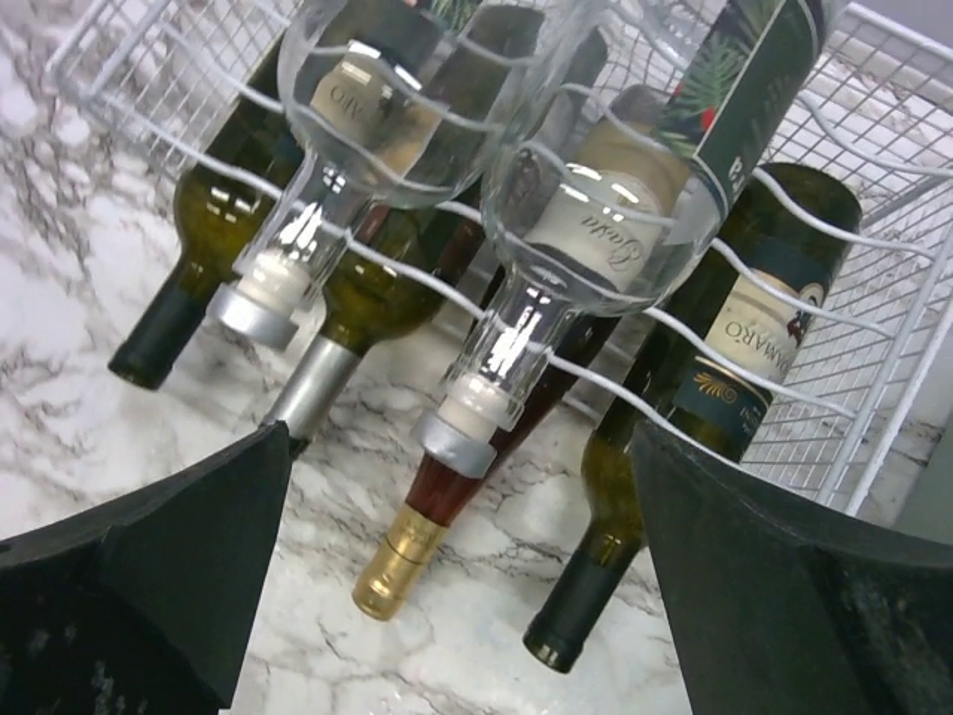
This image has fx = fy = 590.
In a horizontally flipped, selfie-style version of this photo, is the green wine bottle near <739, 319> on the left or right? left
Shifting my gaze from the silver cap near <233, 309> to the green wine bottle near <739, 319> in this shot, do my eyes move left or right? right
